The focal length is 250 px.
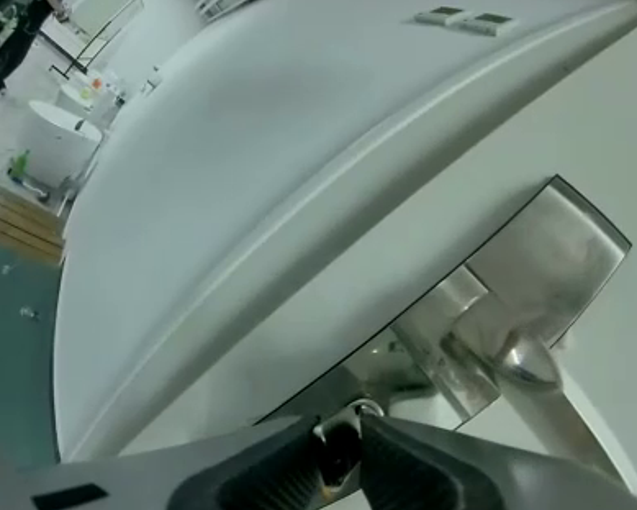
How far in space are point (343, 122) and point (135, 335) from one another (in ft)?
1.392

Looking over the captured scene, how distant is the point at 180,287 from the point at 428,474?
0.335 m

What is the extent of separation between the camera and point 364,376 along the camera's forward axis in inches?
5.09

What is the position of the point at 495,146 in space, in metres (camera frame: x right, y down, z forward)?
(0.135, -0.089, 0.164)

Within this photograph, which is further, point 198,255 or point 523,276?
point 198,255

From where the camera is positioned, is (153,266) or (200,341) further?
(153,266)

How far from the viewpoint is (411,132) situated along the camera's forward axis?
0.231 m

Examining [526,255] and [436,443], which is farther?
[526,255]

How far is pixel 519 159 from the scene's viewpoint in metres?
0.151

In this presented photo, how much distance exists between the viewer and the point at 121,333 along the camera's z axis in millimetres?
342

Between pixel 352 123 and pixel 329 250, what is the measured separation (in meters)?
0.188

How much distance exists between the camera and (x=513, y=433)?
89mm

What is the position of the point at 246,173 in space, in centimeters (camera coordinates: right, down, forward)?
(-10.3, -11.8, 35.0)

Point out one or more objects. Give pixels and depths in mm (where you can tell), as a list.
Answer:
- lever handle (529, 368)
- small dark key (336, 456): 87 mm

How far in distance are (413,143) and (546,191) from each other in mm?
125

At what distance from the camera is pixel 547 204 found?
130 mm

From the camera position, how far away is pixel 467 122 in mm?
207

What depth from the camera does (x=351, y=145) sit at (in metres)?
0.280
